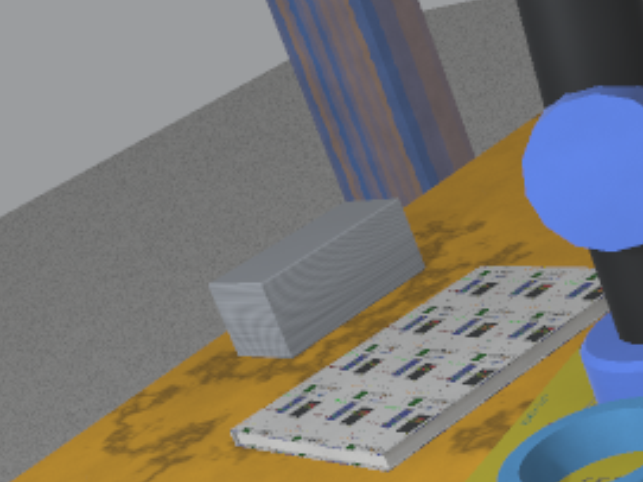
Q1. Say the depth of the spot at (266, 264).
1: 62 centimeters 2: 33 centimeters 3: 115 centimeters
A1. 3

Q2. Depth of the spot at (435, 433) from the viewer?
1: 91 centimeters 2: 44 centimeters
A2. 1

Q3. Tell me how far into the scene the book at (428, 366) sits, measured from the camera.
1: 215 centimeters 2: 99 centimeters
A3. 2

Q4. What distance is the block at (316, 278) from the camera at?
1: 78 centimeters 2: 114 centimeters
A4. 2

